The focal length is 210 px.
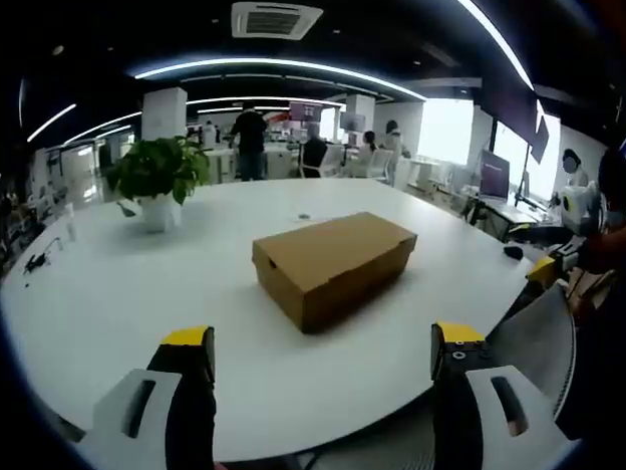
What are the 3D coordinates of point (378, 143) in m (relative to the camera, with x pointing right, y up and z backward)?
(1.172, 1.662, -3.444)

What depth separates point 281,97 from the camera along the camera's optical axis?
559.9cm

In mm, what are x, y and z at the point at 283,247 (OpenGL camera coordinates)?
(-49, -21, -349)

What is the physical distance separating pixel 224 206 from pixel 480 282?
88.7 cm

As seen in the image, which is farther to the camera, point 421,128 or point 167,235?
point 421,128

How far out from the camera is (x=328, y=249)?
34.9 cm

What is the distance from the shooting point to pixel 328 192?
3.297 feet

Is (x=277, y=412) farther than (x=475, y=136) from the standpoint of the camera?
No

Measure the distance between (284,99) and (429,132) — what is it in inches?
176.96

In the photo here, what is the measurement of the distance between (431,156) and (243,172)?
15.247 feet

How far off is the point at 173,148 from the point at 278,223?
0.403 m

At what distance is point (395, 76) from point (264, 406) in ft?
19.626

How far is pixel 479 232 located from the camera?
695 mm

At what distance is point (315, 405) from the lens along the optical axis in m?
0.195

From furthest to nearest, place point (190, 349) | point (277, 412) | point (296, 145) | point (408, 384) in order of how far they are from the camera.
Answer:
point (296, 145), point (408, 384), point (277, 412), point (190, 349)

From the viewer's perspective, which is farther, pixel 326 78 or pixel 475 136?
pixel 326 78

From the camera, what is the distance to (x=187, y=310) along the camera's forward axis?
0.310m

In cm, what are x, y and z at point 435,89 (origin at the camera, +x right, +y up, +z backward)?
(301.2, 364.0, -369.2)

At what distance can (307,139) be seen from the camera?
3.155m

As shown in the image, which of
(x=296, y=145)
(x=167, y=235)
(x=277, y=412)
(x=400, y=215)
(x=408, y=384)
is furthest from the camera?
(x=296, y=145)

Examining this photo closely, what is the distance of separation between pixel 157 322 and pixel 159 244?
30.8 cm

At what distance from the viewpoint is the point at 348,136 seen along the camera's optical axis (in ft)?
12.207

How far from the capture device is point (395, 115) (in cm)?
543.2
